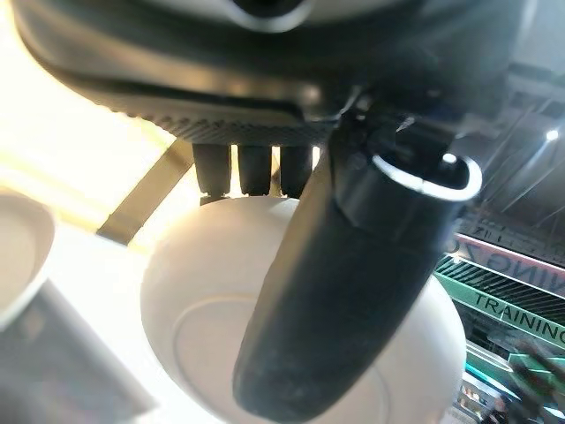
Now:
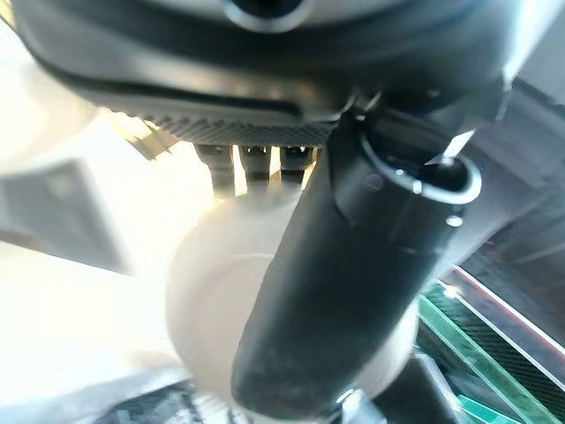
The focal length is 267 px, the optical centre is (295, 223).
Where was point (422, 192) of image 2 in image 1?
on the gripper
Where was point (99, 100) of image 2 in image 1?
on the gripper
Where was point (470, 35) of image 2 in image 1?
on the gripper
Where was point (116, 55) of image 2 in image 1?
on the gripper
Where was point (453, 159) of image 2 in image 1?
on the gripper
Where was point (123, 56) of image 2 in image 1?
on the gripper
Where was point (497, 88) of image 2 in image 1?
on the gripper
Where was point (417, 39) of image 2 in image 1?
on the gripper
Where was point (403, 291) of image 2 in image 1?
on the gripper
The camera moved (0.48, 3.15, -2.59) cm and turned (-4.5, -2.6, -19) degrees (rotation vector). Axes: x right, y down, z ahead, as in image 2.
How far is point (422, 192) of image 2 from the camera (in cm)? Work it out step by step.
Same point in image 1: it moves with the camera, so can't triangulate
Depth by eye ≈ 4.8 cm
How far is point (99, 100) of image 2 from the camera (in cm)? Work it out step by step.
Same point in image 1: it moves with the camera, so can't triangulate
Depth by eye ≈ 5.4 cm
